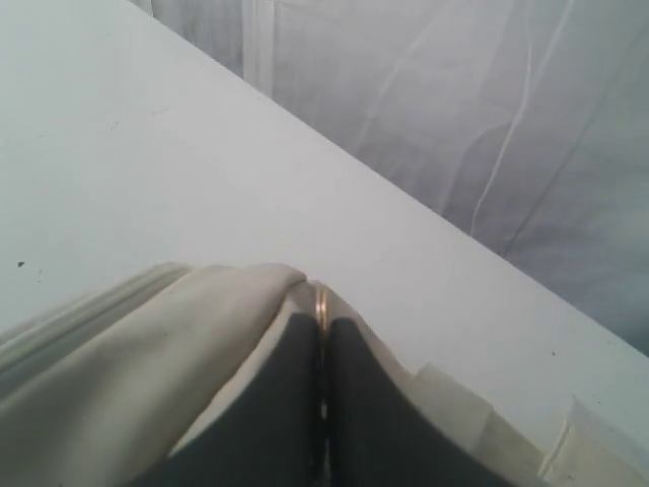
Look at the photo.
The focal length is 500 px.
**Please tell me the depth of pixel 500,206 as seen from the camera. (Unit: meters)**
0.492 meters.

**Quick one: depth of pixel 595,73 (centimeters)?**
It's roughly 37.1 centimeters from the lens.

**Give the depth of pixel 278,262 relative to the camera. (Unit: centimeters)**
Pixel 278,262 sits about 38.1 centimeters away.

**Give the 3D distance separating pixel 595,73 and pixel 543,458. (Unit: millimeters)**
They're about 268 millimeters apart.

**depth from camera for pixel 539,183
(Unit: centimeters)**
Looks like 44.9 centimeters.

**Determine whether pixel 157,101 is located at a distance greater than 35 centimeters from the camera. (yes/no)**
yes

